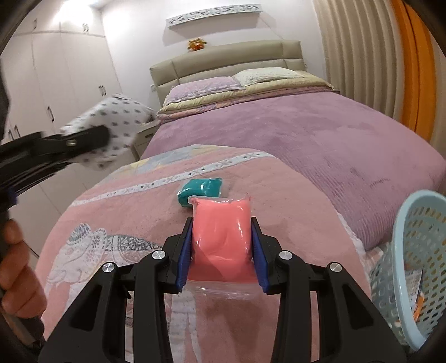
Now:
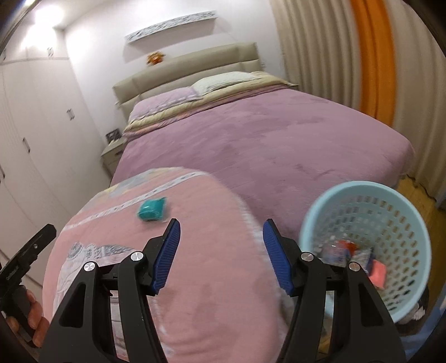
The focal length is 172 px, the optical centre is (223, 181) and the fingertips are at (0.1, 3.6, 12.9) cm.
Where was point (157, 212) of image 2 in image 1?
[210, 196]
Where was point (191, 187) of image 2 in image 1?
[259, 170]
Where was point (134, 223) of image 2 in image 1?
[168, 209]
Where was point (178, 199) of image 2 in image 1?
[241, 184]
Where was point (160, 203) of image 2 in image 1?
[214, 186]
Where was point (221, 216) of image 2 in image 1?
[311, 214]
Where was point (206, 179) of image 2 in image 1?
[279, 163]
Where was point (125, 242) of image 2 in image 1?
[151, 235]
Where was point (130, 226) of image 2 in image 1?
[161, 212]
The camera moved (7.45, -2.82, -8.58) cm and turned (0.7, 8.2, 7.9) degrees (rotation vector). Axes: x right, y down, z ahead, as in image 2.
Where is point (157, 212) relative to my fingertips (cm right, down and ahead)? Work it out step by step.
Match in image 1: (210, 196)
Lens distortion: too large to triangulate
Estimated depth: about 27.8 cm
Right of the camera: about -11.4 cm
Down from the camera: about 5.2 cm
Offset = (right, down, depth) - fingertips = (-11.4, 5.2, 27.8) - (0.1, 3.6, 12.9) = (-11.5, 1.6, 14.9) cm
Between the fingers? no
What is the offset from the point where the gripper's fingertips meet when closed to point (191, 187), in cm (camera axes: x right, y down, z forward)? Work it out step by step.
Match in image 1: (259, 170)
Lens distortion: small
Corrected for the turn = (259, 170) rotated by (-0.7, -8.2, -7.9) degrees = (232, 169)
Disparity in x = 232 - 191 = 41 px
Pixels from centre = 232 - 223 = 9 px
Depth = (focal length * move right - pixels from centre * move ahead) / disparity = (172 * 7.45 - 9 * (-8.58)) / 41 = (1281.4 - (-77.22)) / 41 = 1358.62 / 41 = 33.1 cm
Right of the camera = (x - centre x) * depth / focal length = (191 - 223) * 33.1 / 172 = -6.2 cm
Down from the camera = (y - centre y) * depth / focal length = (187 - 181) * 33.1 / 172 = 1.2 cm
Offset = (right, down, depth) - fingertips = (-6.2, 1.2, 33.1) - (0.1, 3.6, 12.9) = (-6.3, -2.4, 20.2) cm
Between the fingers? no
